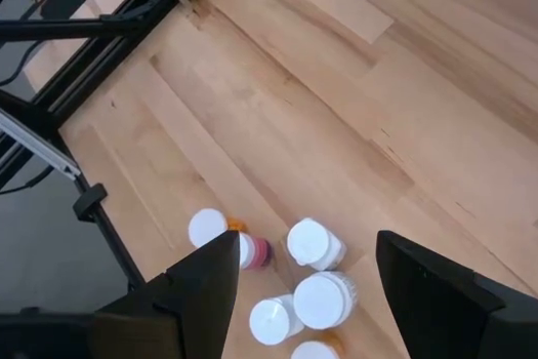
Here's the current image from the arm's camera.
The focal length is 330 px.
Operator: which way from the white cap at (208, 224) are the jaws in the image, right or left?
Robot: Right.
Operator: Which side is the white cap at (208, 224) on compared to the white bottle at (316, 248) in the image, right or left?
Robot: Left.
